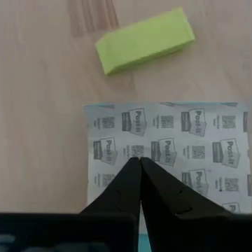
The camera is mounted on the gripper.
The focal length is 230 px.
Prompt: Tell me how wide the yellow eraser at pixel (145, 40) is. Use inches. Number only.
Response: 0.8

Prompt: Before I go further, how long is the yellow eraser at pixel (145, 40) in inches? Number only.
Response: 2.0

Prompt: Depth estimate for the small patterned pack at pixel (185, 151), please. Use inches. Number only.
Response: 4.5

Prompt: Between the small patterned pack at pixel (185, 151) and the yellow eraser at pixel (145, 40), how far is it in inches? Number only.
Response: 2.4

